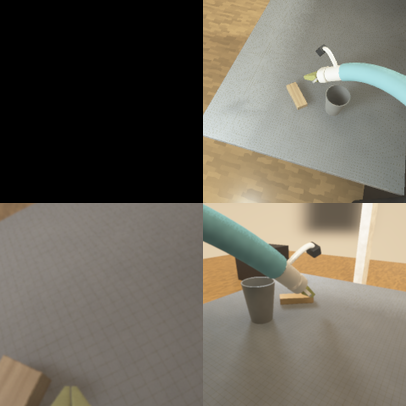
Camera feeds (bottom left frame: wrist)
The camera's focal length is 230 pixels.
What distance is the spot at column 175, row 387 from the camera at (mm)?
about 167 millimetres
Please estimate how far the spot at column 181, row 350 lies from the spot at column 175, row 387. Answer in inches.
about 1.3 inches
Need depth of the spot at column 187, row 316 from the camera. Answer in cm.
about 20.1 centimetres
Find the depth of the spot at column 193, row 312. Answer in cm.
about 20.2 centimetres
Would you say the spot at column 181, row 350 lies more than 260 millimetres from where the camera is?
no
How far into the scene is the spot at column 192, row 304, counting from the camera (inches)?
about 8.1 inches
